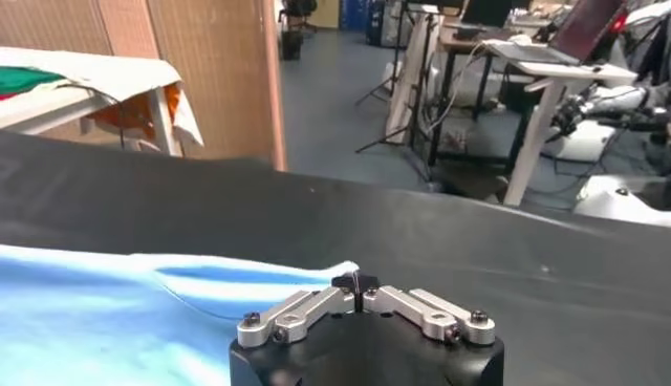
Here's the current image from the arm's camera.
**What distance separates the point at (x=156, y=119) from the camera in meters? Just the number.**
1.12

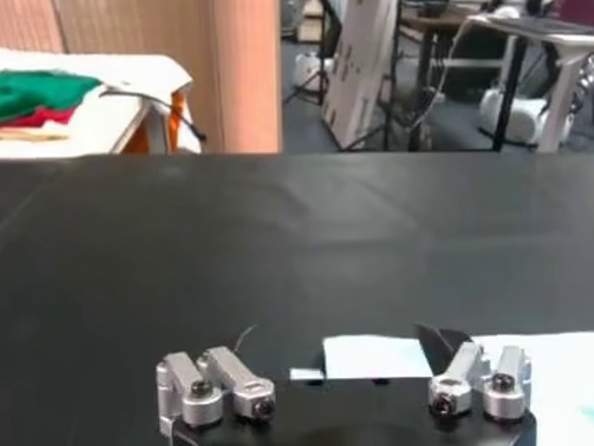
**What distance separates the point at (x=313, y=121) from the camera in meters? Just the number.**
3.15

